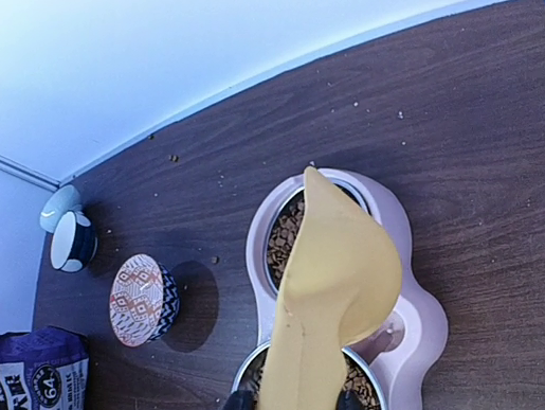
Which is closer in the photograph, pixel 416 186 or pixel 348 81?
pixel 416 186

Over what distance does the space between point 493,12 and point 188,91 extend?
467 mm

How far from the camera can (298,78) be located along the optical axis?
467mm

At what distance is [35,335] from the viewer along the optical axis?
0.451m

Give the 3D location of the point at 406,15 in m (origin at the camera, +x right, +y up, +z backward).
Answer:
(0.172, 0.248, -0.401)

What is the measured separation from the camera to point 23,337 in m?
0.423

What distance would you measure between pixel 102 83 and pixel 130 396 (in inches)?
19.78

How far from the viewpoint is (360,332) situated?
0.408ft

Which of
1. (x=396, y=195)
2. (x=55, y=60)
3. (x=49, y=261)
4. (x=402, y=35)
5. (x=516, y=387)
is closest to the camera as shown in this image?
(x=516, y=387)

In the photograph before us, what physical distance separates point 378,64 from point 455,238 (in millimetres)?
232

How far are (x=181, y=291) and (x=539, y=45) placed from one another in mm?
526

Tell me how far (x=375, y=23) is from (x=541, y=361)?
1.407ft

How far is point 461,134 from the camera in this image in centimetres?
31.4

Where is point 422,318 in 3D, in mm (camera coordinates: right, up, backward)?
(110, -83, -239)

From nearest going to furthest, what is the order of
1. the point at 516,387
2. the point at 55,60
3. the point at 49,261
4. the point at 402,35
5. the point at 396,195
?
the point at 516,387
the point at 396,195
the point at 402,35
the point at 55,60
the point at 49,261

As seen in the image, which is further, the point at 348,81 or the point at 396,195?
the point at 348,81

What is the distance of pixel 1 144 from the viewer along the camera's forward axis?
28.01 inches

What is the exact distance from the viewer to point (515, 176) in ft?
0.887

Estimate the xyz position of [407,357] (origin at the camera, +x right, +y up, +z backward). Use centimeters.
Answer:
(9.7, -11.0, -23.0)

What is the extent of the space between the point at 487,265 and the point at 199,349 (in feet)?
1.077

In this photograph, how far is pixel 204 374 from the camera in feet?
1.271

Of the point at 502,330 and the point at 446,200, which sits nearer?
the point at 502,330

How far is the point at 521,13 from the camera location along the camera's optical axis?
309mm
